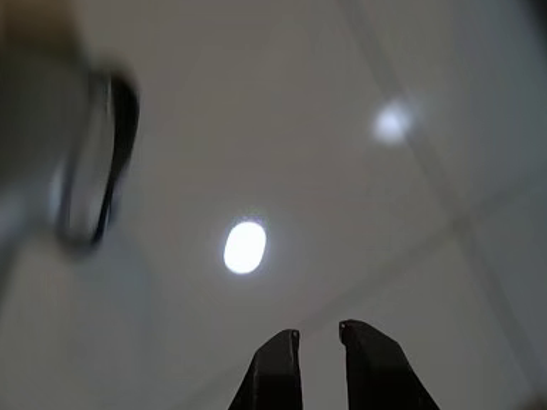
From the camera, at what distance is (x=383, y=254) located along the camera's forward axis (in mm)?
687

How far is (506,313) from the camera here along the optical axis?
76.4 cm

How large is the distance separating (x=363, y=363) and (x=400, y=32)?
599mm

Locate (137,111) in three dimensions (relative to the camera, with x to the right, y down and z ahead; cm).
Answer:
(-13.7, -9.3, 59.0)

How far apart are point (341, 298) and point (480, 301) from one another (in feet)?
0.649

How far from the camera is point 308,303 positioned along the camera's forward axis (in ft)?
2.224

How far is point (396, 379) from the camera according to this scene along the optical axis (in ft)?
0.275

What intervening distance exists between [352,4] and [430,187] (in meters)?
0.223

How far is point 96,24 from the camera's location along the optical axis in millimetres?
568

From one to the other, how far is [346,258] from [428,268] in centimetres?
10.9

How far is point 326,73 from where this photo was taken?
0.628 m

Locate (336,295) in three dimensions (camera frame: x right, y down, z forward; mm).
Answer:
(76, 108, 684)

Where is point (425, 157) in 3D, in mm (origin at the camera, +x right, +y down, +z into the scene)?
(175, -54, 672)

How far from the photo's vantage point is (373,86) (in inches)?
25.29

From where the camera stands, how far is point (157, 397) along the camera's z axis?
0.665 metres

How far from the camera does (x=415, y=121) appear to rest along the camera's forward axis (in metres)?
0.661
